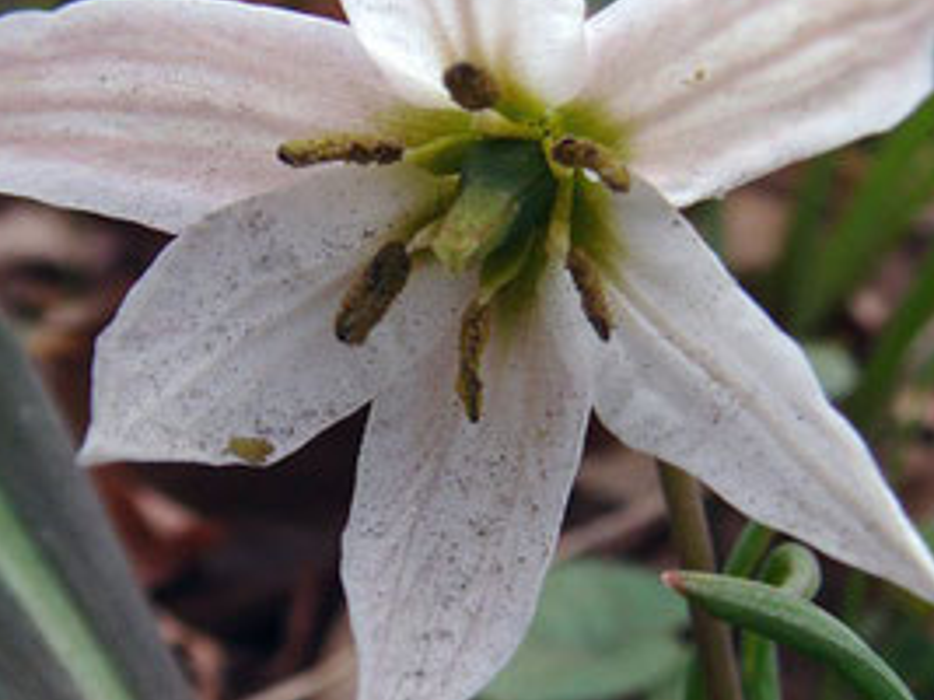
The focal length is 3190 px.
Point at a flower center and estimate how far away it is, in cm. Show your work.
Location: (487, 208)
Endpoints: (337, 306), (617, 134)
Size in the image = sqrt((617 - 337)^2 + (306 - 134)^2) = 329 px
True size ≈ 1.3 cm
Distance from the camera = focal length * true size / size in the image = 3190 * 1.3 / 329 = 12.6 cm
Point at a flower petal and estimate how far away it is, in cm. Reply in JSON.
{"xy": [110, 103], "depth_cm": 12.1}
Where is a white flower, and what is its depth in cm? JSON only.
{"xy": [442, 215], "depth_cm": 12.9}
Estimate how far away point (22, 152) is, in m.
0.12
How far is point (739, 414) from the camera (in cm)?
11.8
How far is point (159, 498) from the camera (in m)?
0.20
